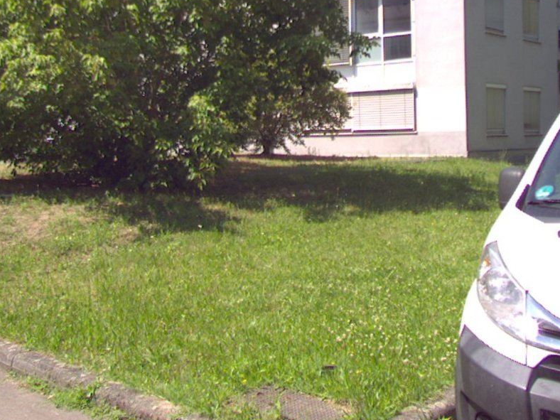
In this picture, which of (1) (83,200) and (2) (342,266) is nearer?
(2) (342,266)

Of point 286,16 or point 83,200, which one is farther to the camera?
point 83,200

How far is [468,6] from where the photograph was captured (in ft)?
66.8

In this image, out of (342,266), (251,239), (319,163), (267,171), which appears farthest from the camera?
(319,163)

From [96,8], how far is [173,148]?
9.32 feet

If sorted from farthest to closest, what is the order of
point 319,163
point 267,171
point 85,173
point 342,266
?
point 319,163, point 267,171, point 85,173, point 342,266

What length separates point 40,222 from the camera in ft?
30.1

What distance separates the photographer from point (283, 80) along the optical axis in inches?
412

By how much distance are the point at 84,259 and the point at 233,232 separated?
184 cm

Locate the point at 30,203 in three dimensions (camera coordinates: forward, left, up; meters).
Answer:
(11.21, 3.97, 0.10)

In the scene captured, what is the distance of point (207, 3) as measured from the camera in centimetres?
898

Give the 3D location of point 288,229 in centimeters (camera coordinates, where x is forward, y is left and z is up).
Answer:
(894, -11, -23)

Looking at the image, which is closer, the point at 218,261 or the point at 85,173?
the point at 218,261

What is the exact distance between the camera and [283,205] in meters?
10.5

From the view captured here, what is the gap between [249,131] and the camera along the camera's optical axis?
410 inches

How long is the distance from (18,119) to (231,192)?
371cm

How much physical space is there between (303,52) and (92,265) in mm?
4064

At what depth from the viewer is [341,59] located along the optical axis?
956cm

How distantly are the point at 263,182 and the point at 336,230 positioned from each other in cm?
554

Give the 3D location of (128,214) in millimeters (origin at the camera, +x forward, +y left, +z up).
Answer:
(9621, 2062, -51)

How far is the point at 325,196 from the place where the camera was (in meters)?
11.2

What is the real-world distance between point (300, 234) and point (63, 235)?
2.90 m

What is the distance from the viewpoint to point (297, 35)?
1054 cm
